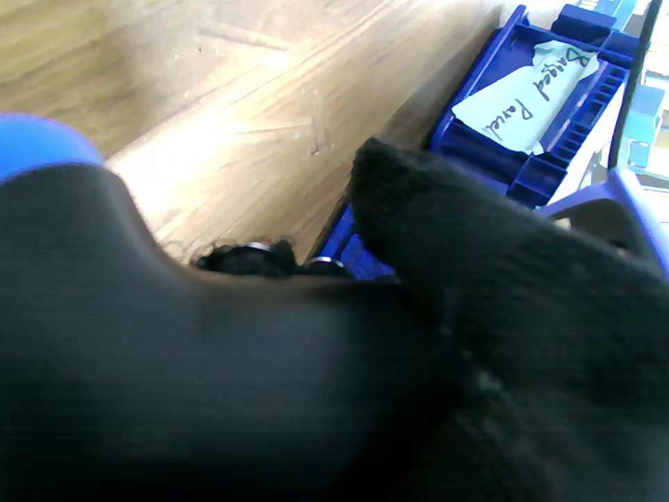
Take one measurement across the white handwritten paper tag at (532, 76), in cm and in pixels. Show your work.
True span: about 12.1 cm
Opposite edges: (492, 138), (556, 41)
Span in pixels = sqrt((556 - 492)^2 + (138 - 41)^2) = 116 px
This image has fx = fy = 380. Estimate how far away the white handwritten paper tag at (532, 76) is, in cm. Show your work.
Depth = focal length * true span / span in pixels = 380 * 12.1 / 116 = 39.6 cm
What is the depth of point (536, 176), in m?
0.375
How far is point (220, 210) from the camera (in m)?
0.210
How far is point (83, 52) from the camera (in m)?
0.115
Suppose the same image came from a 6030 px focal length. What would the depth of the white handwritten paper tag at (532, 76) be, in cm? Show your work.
Depth = focal length * true span / span in pixels = 6030 * 12.1 / 116 = 629.0 cm
